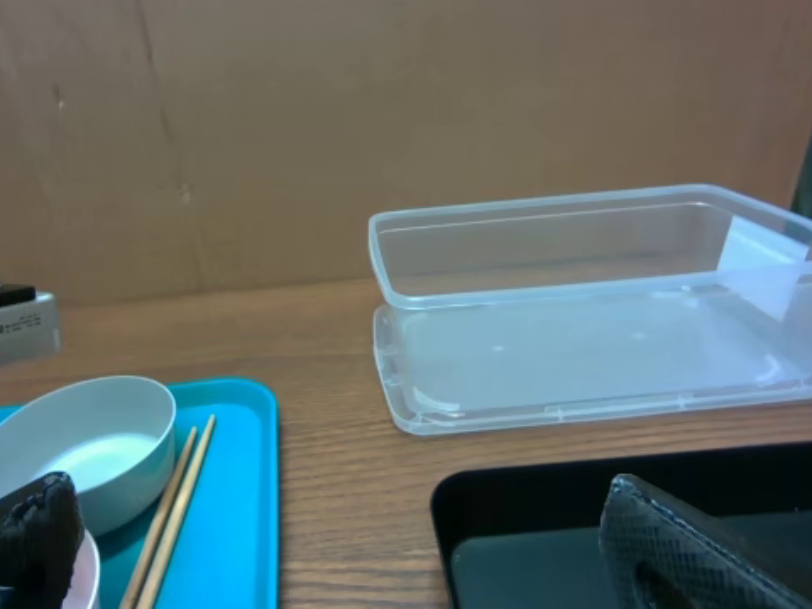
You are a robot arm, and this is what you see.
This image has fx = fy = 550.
**Question:** What distance is the black tray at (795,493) from the robot's fingertips, in centimeters? Roughly is fine. Say it as you would aloud.
**Answer:** Thirty-three centimetres

